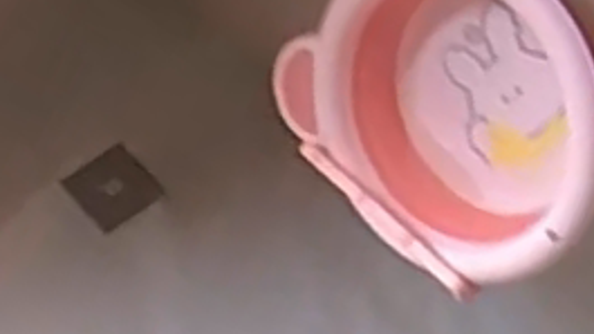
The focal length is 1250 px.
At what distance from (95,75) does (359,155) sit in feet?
1.506

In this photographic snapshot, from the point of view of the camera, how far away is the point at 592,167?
1.096m

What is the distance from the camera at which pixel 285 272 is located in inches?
57.24

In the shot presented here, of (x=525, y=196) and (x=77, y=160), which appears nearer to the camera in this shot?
(x=525, y=196)

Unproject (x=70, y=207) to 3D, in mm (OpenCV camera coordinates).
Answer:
(-272, 48, 1503)

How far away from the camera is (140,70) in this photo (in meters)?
1.491

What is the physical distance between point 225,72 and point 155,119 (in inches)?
4.42

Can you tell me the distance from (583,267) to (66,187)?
0.625 meters

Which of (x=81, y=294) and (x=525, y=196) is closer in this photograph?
(x=525, y=196)

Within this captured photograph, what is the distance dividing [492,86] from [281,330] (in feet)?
1.431

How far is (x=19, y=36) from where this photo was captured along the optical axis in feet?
4.620

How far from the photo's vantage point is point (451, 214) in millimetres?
1146

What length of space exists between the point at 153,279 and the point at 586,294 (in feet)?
1.668

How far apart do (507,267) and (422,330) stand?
1.012 ft

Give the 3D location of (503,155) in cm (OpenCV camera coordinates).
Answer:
(19.1, -1.0, 116.2)

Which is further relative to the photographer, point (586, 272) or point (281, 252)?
point (281, 252)

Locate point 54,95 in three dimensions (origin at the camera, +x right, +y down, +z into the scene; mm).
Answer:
(-280, -83, 1446)

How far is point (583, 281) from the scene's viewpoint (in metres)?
1.238

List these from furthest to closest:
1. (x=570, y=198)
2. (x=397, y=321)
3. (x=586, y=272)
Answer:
(x=397, y=321)
(x=586, y=272)
(x=570, y=198)

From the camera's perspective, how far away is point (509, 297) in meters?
1.298

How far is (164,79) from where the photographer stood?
148.3 cm

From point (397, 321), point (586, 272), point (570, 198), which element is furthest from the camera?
point (397, 321)

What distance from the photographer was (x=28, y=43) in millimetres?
1409
